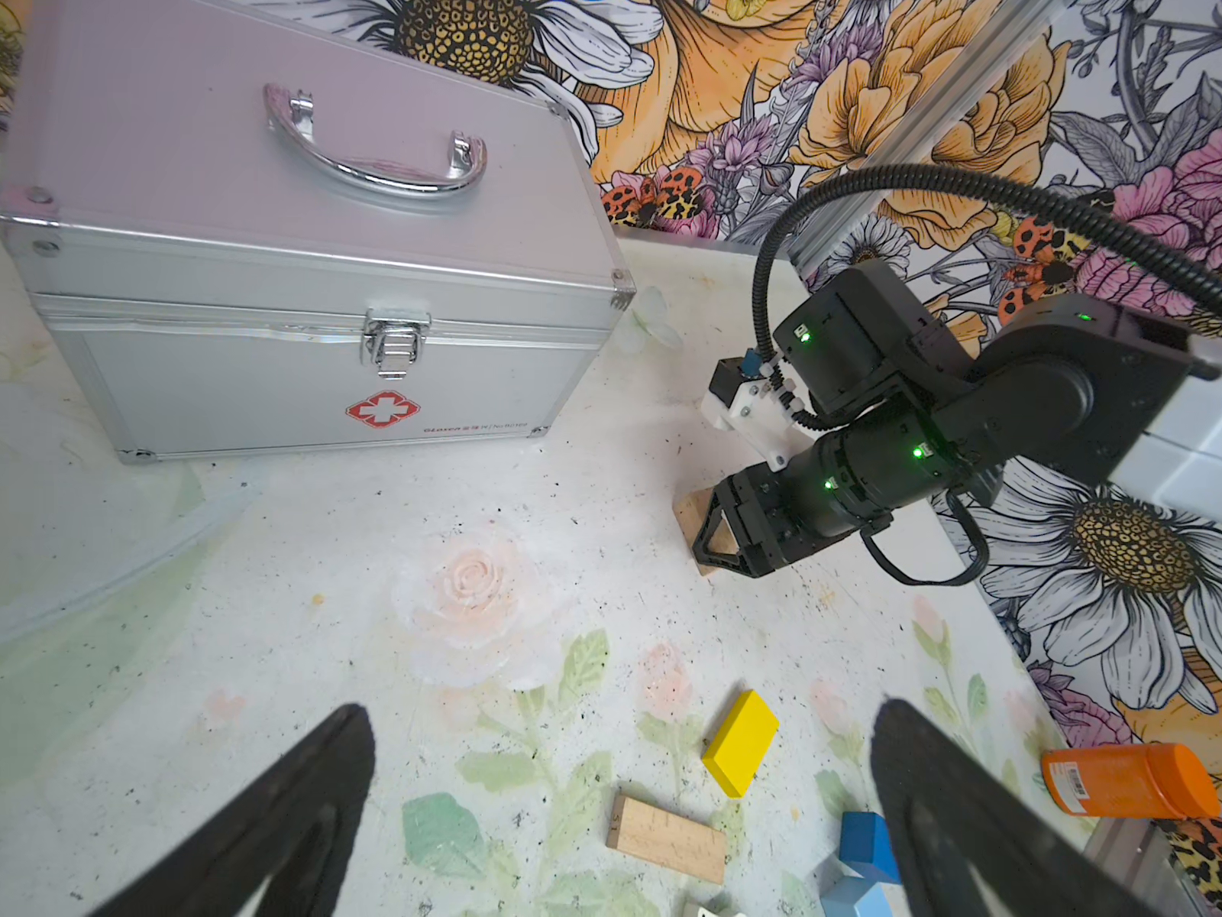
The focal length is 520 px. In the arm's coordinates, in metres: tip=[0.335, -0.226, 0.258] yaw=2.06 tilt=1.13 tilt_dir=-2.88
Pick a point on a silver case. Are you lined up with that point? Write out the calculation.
Silver case: at (214, 269)
Spot straight below the gripper: (413, 801)
Error right in the image ≈ -0.132 m
Error up in the image ≈ 0.155 m
Image right, in the arm's axes = (cos(yaw), sin(yaw)) = (cos(2.06), sin(2.06)) = (-0.470, 0.883)
Image up, in the arm's axes = (-sin(yaw), cos(yaw)) = (-0.883, -0.470)
Move = error right * image right + error up * image up = -0.132 * (-0.470, 0.883) + 0.155 * (-0.883, -0.470) = (-0.075, -0.189) m
Target = tip + move = (0.335, -0.226) + (-0.075, -0.189) = (0.260, -0.415) m
Length of the move = sqrt((-0.075)^2 + (-0.189)^2) = 0.203 m
Lined up (within 0.02 m)? 0.203 >= 0.02, so no
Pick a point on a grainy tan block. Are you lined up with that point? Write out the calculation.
Grainy tan block: at (652, 835)
Spot straight below the gripper: (413, 801)
Error right in the image ≈ 0.137 m
Error up in the image ≈ -0.015 m
Image right, in the arm's axes = (cos(yaw), sin(yaw)) = (cos(2.06), sin(2.06)) = (-0.470, 0.883)
Image up, in the arm's axes = (-sin(yaw), cos(yaw)) = (-0.883, -0.470)
Move = error right * image right + error up * image up = 0.137 * (-0.470, 0.883) + (-0.015) * (-0.883, -0.470) = (-0.051, 0.128) m
Target = tip + move = (0.335, -0.226) + (-0.051, 0.128) = (0.284, -0.098) m
Length of the move = sqrt((-0.051)^2 + 0.128^2) = 0.138 m
Lined up (within 0.02 m)? 0.138 >= 0.02, so no
